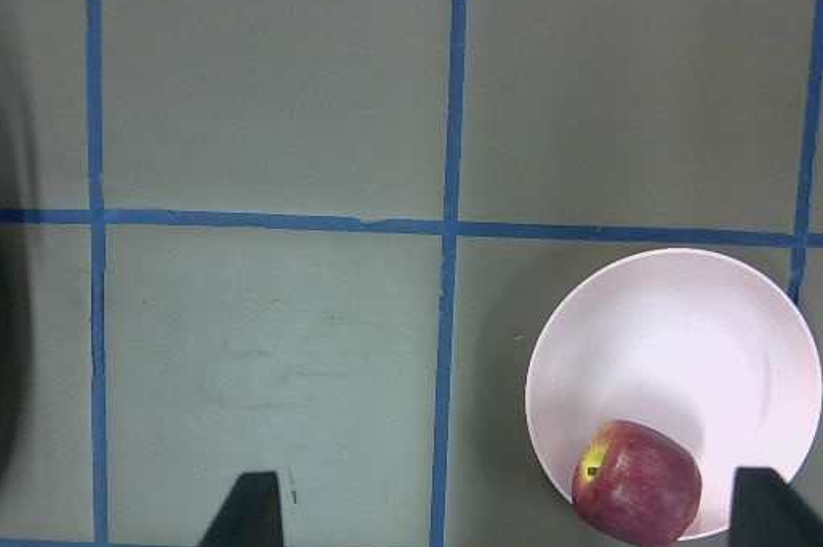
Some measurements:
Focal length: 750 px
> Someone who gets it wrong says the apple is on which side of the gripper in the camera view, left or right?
left
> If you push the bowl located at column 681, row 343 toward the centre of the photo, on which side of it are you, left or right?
right
